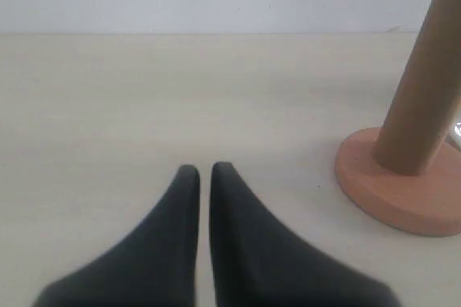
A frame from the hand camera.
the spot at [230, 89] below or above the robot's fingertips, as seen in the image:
Above
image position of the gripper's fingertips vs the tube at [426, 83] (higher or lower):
Lower
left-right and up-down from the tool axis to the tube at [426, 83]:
Right 0.17 m and down 0.02 m
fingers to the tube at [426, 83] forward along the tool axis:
0.19 m
